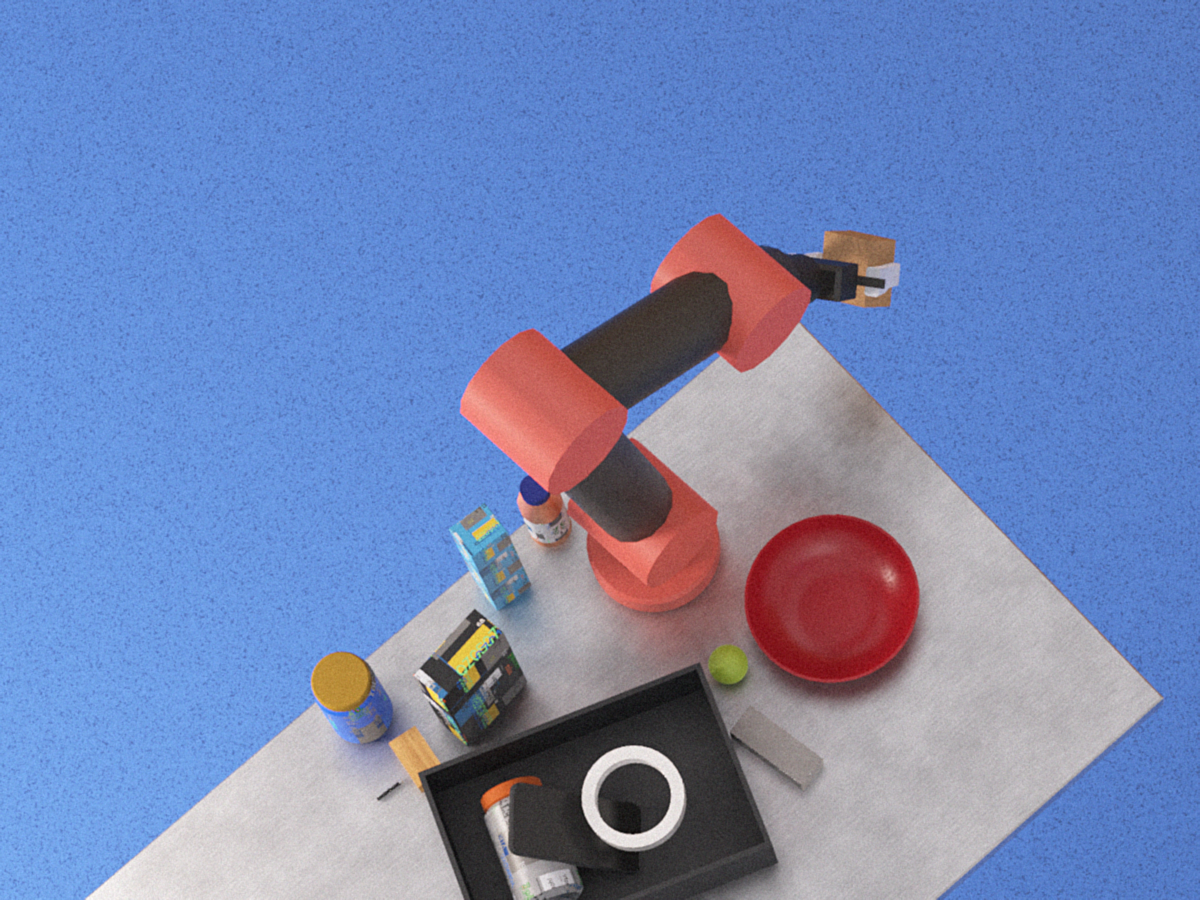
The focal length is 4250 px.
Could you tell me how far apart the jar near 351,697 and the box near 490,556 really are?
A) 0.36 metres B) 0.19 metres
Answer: B
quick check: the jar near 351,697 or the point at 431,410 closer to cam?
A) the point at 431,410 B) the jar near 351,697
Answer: B
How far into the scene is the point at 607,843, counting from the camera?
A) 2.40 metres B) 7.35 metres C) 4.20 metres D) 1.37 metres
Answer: C
